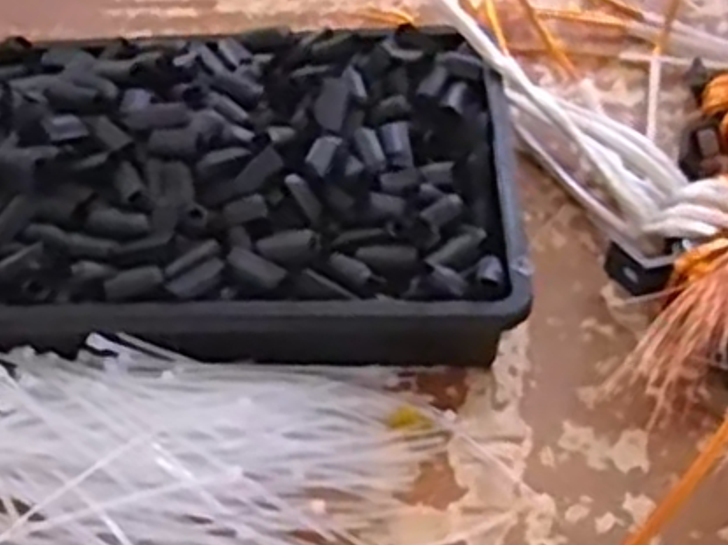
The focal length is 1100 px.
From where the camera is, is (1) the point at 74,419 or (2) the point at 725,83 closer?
(1) the point at 74,419

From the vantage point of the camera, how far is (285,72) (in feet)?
2.211

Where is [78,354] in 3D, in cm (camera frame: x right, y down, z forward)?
(-15.5, 4.5, 59.1)

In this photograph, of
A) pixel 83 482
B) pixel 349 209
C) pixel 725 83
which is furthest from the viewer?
pixel 725 83

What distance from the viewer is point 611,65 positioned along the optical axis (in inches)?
30.24

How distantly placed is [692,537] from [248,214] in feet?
0.899

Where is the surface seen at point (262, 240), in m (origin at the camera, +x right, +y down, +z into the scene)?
(-0.054, -0.017, 0.578)

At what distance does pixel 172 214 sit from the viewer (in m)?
0.587

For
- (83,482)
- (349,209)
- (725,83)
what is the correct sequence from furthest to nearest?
(725,83)
(349,209)
(83,482)

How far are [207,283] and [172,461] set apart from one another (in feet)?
0.303

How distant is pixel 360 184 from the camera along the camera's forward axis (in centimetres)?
60.1

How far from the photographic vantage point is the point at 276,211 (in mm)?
593

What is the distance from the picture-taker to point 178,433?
21.87 inches

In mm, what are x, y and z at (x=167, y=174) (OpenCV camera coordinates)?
(-109, -54, 605)

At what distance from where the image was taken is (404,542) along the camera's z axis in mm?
536

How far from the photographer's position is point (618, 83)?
29.89 inches

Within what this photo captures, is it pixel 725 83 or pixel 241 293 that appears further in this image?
pixel 725 83

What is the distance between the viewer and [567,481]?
55.7 cm

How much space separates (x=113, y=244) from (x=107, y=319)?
0.043 m

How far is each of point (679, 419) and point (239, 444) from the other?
226 millimetres

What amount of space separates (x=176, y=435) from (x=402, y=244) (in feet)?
0.503

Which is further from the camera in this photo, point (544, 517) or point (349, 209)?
point (349, 209)

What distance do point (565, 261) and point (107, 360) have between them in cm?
27.3
